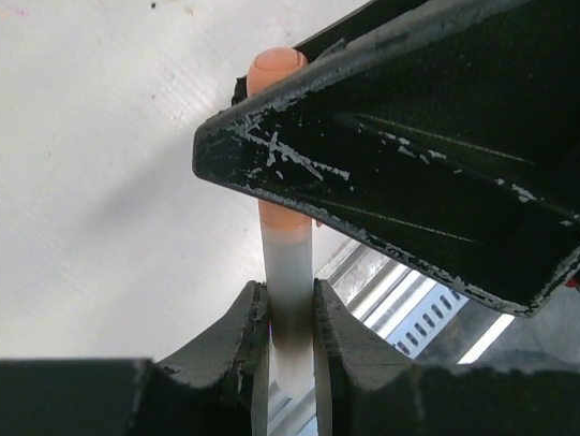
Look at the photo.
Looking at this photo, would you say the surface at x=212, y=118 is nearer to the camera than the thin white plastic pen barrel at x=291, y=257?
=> Yes.
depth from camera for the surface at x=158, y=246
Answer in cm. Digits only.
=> 28.2
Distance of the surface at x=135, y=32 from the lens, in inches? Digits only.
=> 10.2
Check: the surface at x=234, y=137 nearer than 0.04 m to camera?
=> No.
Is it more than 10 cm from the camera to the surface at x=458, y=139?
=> No.
